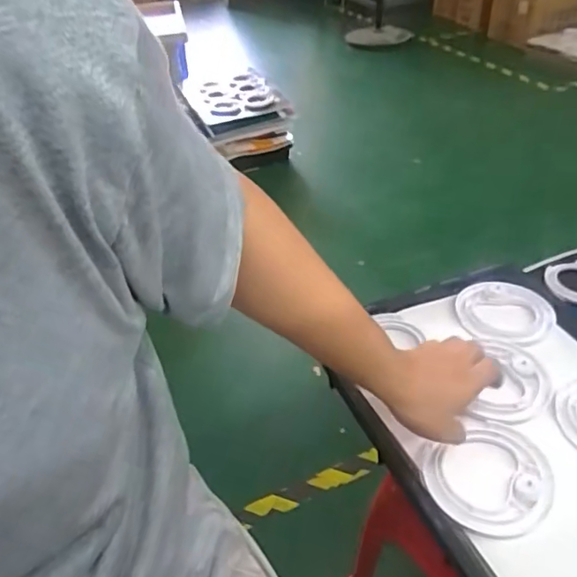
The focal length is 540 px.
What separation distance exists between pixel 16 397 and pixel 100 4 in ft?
0.452

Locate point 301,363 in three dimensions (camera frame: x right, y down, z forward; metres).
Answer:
(0.035, 0.207, 1.483)

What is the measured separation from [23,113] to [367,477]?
1154 mm

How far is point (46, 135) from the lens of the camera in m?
0.161

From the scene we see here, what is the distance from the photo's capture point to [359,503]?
1132 millimetres

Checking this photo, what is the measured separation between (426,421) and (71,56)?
0.427m

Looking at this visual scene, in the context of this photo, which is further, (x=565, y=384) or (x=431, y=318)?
(x=431, y=318)

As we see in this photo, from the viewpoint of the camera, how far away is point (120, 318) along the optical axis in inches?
9.19

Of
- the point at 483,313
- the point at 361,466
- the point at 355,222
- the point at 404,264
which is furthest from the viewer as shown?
the point at 355,222

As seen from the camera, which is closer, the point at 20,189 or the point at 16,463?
the point at 20,189

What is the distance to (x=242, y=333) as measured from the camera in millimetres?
1497

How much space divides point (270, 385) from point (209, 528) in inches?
40.95

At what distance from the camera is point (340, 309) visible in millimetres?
443

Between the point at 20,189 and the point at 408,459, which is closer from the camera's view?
the point at 20,189

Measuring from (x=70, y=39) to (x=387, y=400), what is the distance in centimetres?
39.9

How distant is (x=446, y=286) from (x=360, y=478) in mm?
533

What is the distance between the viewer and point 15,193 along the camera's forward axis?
0.533ft

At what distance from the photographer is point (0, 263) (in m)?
0.171

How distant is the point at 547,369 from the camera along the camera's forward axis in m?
0.720

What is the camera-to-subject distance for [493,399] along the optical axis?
65.8 centimetres

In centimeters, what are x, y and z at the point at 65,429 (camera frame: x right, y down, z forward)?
(-9.2, 5.8, 22.3)

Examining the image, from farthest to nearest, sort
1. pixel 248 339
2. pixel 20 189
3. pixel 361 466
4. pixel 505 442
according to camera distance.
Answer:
1. pixel 248 339
2. pixel 361 466
3. pixel 505 442
4. pixel 20 189

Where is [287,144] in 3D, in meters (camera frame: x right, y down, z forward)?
(-0.006, -0.612, 2.289)
